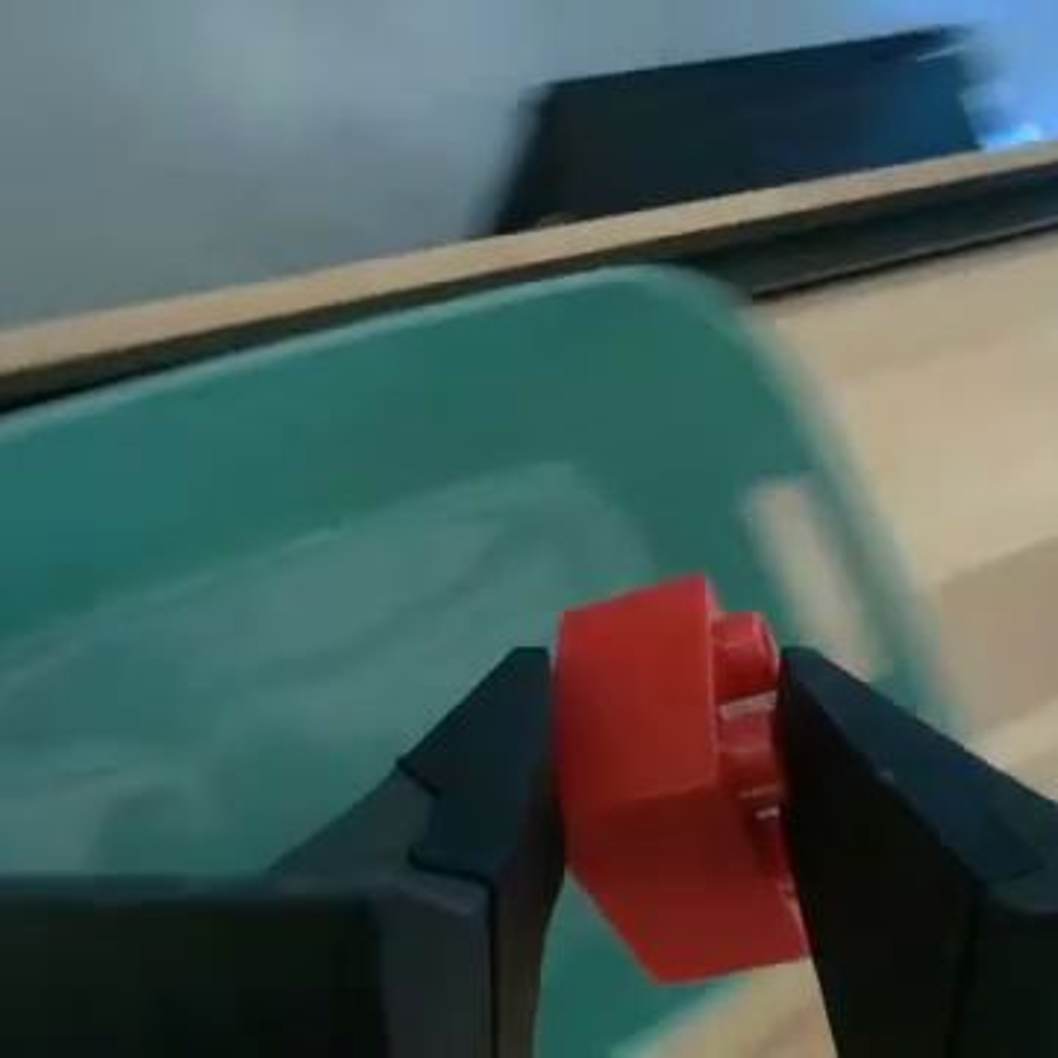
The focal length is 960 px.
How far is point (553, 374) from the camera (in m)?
0.22
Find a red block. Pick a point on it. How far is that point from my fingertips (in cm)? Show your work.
Where the fingertips would meet: pixel (660, 705), depth ≈ 11.0 cm
Red block: pixel (671, 777), depth ≈ 8.8 cm
Ahead = object depth − fingertip depth = 8.8 − 11.0 = -2.2 cm
Right of the fingertips ≈ -0.1 cm
Down from the fingertips ≈ 0.3 cm
Total distance = √(ahead² + right² + down²) = √((-2.2)² + (-0.1)² + 0.3²) = 2.2 cm
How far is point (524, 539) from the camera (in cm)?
26.2
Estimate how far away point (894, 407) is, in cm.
32.0
